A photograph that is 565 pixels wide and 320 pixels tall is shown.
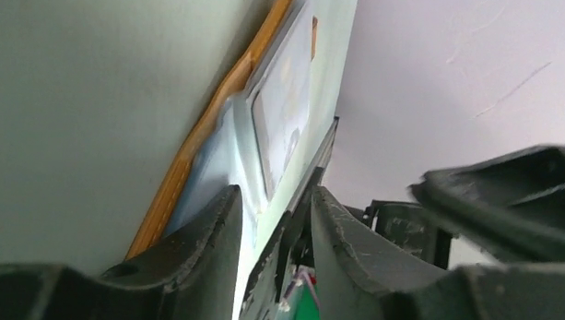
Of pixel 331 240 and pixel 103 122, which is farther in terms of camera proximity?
pixel 331 240

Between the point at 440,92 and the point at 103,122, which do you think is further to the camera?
the point at 440,92

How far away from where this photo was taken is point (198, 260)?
3.18 inches

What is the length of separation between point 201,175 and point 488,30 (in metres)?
0.638

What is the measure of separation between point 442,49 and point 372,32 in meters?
0.116

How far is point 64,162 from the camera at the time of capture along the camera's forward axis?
2.53 inches

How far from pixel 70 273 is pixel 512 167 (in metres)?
0.205

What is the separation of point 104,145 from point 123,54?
1.7 centimetres

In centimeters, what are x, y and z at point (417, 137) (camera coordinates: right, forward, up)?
(23.7, 69.5, 3.9)

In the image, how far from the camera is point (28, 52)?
0.052 meters

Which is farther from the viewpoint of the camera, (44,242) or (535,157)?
(535,157)

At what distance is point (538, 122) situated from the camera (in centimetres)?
63.7

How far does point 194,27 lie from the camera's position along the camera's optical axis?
0.097 metres

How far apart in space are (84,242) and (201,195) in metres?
0.047

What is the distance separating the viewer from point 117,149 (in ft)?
0.255

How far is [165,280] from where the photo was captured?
64 millimetres

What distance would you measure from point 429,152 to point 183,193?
2.148 feet

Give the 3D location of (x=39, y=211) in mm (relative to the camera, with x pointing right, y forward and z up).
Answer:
(-38, 62, -8)

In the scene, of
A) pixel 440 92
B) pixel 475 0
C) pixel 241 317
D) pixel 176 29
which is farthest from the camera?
pixel 440 92

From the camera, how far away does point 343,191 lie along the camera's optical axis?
765 millimetres

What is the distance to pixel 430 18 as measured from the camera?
625 millimetres

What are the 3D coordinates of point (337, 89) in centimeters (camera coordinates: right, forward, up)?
(8.3, 59.3, 10.6)

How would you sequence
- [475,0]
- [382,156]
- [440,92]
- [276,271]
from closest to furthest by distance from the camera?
1. [276,271]
2. [475,0]
3. [440,92]
4. [382,156]
